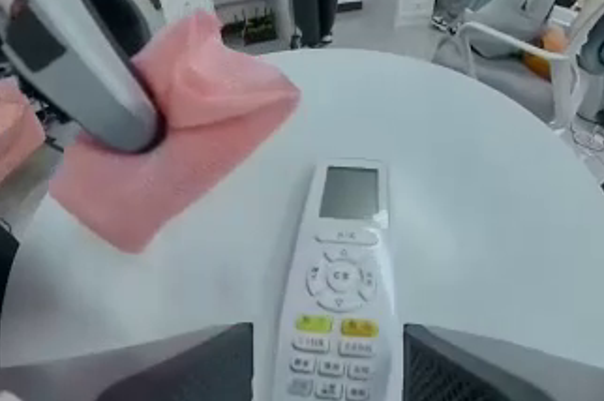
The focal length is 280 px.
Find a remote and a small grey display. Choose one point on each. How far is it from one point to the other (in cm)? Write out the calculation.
Remote: at (340, 326), depth ≈ 12.1 cm
Small grey display: at (353, 190), depth ≈ 17.5 cm
Offset across the image ≈ 6.3 cm
Depth offset = 17.5 - 12.1 = 5.4 cm
Straight-line distance = sqrt(offset across the image^2 + depth offset^2) = sqrt(6.3^2 + 5.4^2) = 8.3 cm
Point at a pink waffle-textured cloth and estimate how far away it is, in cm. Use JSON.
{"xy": [224, 100], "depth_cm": 9.6}
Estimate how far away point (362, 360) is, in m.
0.114
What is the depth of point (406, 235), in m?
0.168
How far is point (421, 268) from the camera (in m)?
0.153
